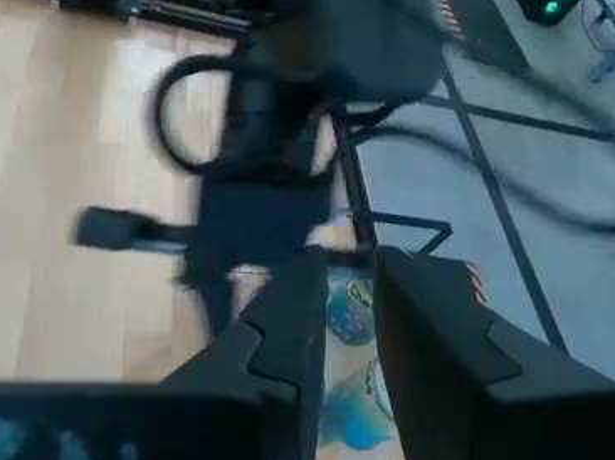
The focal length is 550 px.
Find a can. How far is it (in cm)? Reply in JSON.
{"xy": [357, 423], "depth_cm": 48.5}
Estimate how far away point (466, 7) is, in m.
3.157
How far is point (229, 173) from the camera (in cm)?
27.4
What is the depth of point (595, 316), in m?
2.032
